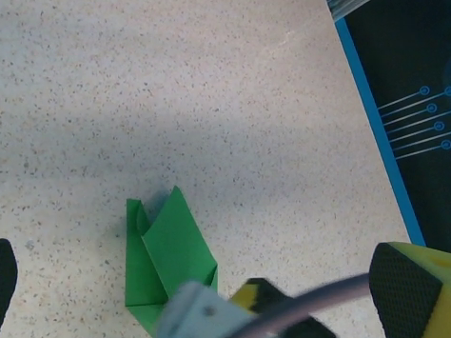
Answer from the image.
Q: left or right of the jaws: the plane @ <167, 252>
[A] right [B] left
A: B
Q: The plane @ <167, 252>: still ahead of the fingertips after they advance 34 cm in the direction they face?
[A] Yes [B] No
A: B
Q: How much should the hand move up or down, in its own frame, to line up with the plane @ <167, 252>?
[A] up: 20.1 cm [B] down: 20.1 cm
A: B
